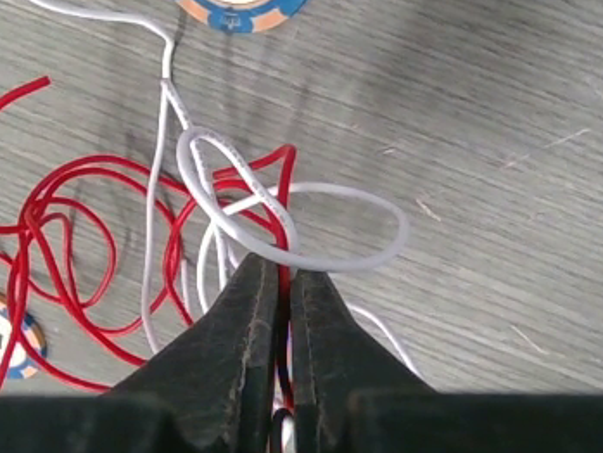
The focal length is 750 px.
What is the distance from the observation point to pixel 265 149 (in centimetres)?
19.1

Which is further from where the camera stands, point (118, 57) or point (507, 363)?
point (507, 363)

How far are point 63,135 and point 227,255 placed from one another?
5.7 centimetres

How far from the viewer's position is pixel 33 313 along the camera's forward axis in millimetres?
255

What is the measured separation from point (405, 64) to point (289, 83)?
0.094 feet

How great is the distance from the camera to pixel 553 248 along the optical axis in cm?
18.4

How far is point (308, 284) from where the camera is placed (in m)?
0.125

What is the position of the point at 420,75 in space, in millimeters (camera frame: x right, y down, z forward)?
(27, -34, 168)

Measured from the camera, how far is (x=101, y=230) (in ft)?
0.737

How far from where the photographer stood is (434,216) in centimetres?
18.9

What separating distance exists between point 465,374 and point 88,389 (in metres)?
0.135

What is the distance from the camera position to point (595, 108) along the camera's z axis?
162 mm

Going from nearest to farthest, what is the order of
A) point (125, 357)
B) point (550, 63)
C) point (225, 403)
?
1. point (225, 403)
2. point (550, 63)
3. point (125, 357)

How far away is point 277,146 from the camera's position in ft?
0.623

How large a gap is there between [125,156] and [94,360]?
0.089 meters

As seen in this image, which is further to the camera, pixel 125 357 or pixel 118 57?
pixel 125 357

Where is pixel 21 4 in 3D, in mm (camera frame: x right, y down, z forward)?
(-72, -57, 187)

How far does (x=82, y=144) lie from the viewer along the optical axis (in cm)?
20.8

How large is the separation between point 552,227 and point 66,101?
131 millimetres

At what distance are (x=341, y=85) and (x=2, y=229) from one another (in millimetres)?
116

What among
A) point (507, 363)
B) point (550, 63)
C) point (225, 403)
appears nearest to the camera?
point (225, 403)

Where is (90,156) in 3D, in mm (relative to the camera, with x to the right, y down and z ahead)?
(-59, -20, 208)

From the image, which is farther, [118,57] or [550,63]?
[118,57]
